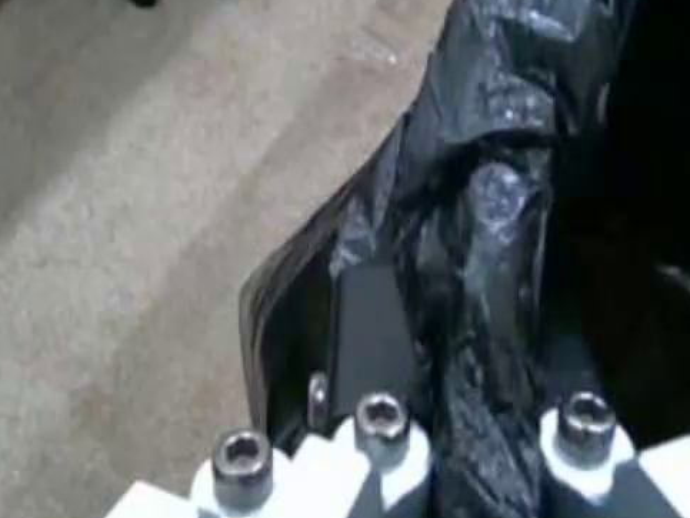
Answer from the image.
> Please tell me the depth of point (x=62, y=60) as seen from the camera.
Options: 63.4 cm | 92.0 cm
63.4 cm
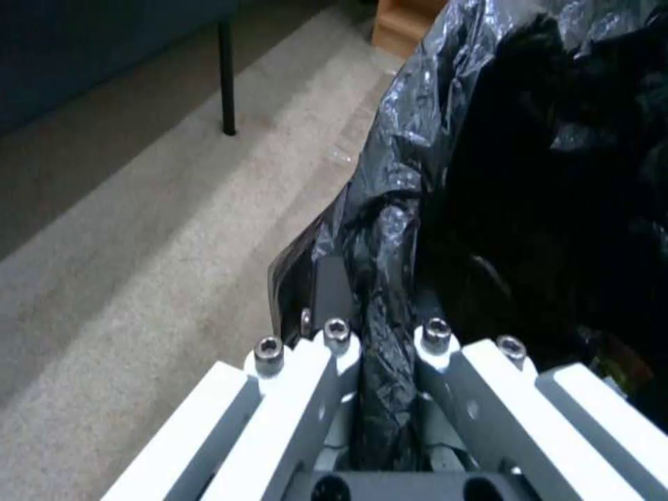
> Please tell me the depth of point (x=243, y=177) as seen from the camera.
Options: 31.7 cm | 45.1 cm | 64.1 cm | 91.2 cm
64.1 cm
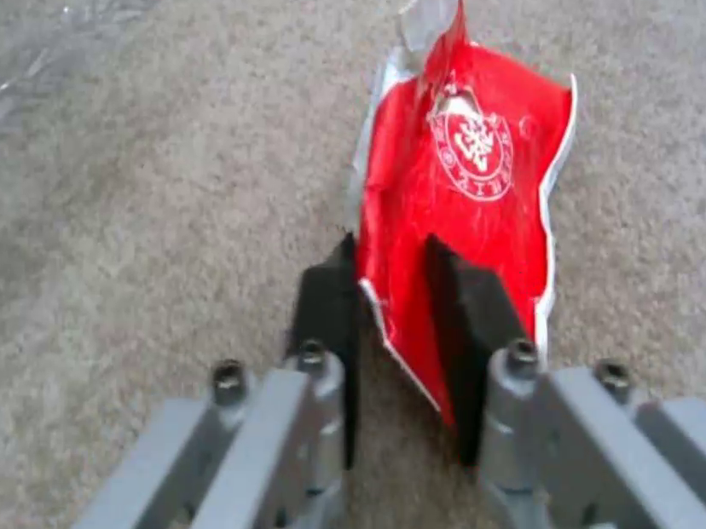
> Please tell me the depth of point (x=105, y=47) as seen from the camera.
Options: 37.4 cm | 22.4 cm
22.4 cm
